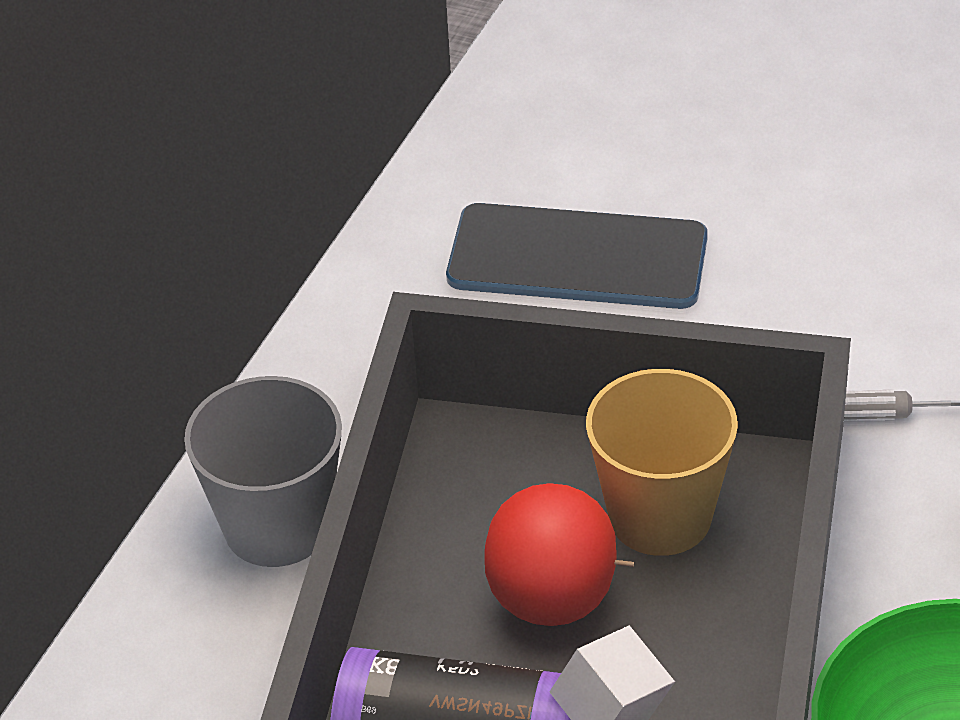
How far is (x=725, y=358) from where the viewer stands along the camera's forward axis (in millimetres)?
1404

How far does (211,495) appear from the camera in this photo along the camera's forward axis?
1.353m

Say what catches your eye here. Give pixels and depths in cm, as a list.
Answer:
- cup (661,441): 140.1 cm
- screwdriver (884,405): 143.9 cm

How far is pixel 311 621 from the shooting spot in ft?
4.155

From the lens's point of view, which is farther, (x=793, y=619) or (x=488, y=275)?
(x=488, y=275)

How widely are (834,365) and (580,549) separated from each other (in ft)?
0.614

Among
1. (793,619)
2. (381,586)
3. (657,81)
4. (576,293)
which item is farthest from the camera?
(657,81)

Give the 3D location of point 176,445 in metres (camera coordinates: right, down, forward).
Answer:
(-0.250, 0.071, 2.074)

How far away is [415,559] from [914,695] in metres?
0.282

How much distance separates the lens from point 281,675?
1.243 meters

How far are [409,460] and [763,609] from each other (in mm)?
225

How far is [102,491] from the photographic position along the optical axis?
196.9 cm

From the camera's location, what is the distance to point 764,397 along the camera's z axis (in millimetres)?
1420

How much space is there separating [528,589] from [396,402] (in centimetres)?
16.0

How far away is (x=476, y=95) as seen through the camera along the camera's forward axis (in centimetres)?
167.5

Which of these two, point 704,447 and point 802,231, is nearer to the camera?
point 704,447

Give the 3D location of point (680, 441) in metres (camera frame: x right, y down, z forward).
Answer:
(0.111, 0.045, 1.398)

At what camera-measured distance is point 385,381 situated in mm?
1384
